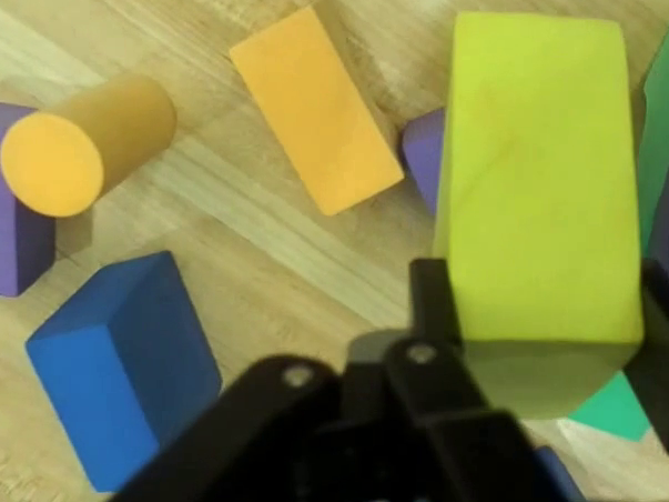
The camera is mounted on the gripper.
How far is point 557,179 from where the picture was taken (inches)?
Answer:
~6.2 in.
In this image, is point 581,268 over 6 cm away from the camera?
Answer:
Yes.
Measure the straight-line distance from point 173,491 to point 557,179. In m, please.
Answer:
~0.098 m.
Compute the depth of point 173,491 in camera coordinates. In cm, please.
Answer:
~9.6 cm.
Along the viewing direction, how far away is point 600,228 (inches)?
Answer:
~6.1 in.
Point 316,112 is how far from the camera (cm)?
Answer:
~31.4 cm.
